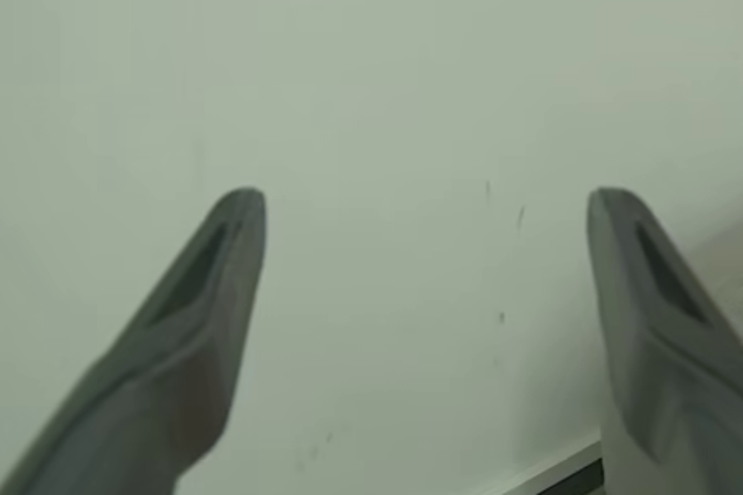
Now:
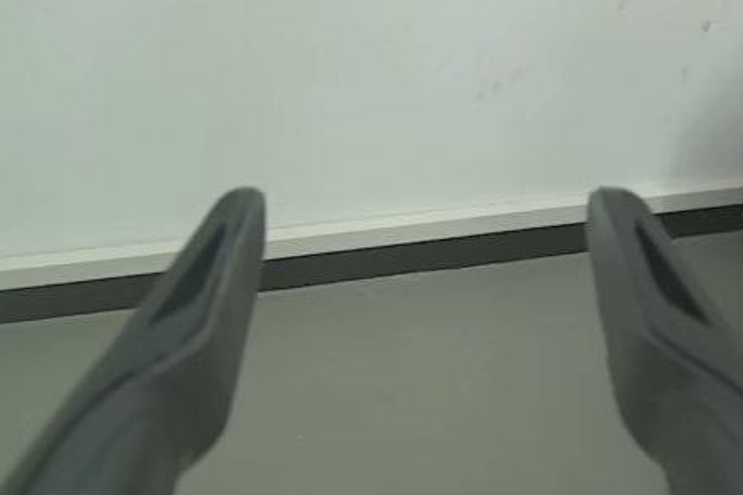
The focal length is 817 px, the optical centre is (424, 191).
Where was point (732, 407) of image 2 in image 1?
on the gripper
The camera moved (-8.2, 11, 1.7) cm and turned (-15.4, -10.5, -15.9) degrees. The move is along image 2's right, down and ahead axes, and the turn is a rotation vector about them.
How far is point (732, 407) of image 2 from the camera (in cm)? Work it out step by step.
In image 1: it moves with the camera, so can't triangulate
Depth: about 8.6 cm
